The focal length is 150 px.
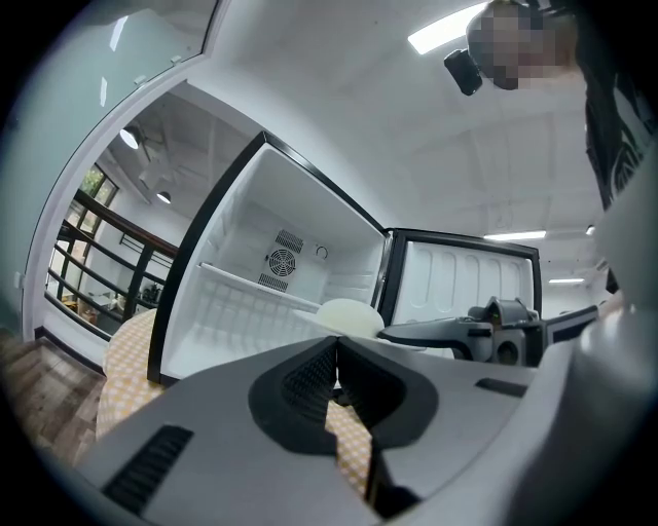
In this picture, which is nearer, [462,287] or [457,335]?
[457,335]

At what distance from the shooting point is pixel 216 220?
0.192 meters

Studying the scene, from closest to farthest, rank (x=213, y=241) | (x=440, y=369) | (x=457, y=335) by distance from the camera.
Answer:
(x=440, y=369) → (x=457, y=335) → (x=213, y=241)

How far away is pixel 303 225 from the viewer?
480 millimetres

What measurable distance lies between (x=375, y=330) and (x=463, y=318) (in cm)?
9.3

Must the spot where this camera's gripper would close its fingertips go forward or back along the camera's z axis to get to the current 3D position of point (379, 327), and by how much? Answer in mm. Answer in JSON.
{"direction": "forward", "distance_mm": 55}

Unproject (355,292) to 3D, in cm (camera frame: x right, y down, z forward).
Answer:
(6.6, 8.2, 42.0)

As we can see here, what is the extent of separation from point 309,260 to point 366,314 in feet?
1.190

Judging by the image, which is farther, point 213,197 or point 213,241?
point 213,241

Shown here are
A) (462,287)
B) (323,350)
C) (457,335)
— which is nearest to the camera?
(323,350)

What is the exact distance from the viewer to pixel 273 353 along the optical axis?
0.079 meters

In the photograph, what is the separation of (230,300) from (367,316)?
14.40 inches

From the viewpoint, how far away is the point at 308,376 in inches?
2.87

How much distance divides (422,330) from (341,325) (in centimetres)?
8.2

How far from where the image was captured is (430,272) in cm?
33.4

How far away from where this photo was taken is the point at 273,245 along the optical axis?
44.2cm

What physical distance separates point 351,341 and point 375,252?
353mm

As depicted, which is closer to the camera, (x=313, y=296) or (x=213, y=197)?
(x=213, y=197)

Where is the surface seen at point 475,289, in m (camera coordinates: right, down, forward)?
(0.328, 0.061, 0.276)

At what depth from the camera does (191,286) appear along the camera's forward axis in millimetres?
193

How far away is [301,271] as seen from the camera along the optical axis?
49.4 cm

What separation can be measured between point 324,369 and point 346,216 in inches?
13.65

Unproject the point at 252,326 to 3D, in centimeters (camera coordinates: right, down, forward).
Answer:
(-22.2, 18.0, 39.4)

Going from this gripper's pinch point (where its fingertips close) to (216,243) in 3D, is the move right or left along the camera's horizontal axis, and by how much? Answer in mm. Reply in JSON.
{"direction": "left", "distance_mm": 235}

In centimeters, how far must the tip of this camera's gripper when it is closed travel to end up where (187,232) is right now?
23.2

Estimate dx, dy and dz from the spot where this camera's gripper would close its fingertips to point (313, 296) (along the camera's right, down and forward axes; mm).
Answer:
(-69, 61, 405)

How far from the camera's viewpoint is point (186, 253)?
6.51 inches
